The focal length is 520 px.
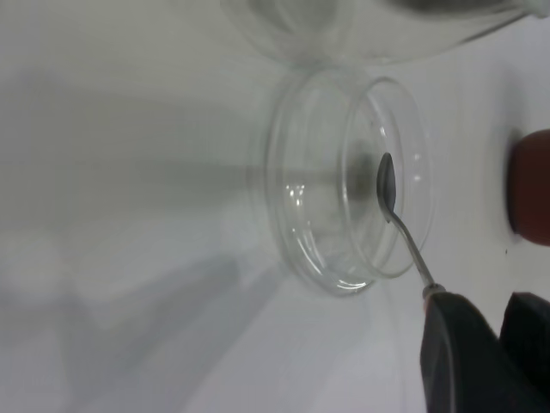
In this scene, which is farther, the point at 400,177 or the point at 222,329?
the point at 400,177

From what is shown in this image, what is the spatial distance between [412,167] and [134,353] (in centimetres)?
18.5

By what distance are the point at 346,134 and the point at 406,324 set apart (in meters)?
0.110

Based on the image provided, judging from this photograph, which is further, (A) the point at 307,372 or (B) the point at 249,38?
(A) the point at 307,372

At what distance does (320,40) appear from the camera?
207 millimetres

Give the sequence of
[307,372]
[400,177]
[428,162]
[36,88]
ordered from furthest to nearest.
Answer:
1. [428,162]
2. [400,177]
3. [307,372]
4. [36,88]

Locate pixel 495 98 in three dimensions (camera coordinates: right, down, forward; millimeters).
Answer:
(157, -84, 390)

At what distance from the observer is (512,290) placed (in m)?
0.428

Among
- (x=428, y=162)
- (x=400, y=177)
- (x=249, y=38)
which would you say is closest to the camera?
(x=249, y=38)

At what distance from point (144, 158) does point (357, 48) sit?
4.98 inches

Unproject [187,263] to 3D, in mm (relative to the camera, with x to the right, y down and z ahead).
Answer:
(-27, 15, 155)

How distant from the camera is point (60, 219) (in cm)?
12.4

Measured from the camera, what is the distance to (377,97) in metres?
0.247

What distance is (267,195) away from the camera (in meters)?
0.183

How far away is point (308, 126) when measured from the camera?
20.1 cm

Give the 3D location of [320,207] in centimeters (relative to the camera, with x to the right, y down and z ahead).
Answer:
(1.6, -0.2, 20.9)

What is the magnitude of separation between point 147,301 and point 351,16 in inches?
5.97

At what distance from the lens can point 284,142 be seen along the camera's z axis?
0.624ft

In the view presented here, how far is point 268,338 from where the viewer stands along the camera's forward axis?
18.5cm

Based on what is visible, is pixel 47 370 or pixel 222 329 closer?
pixel 47 370

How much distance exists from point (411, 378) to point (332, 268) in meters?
0.101

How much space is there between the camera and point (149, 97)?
144 millimetres

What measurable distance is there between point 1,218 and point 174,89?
0.196ft
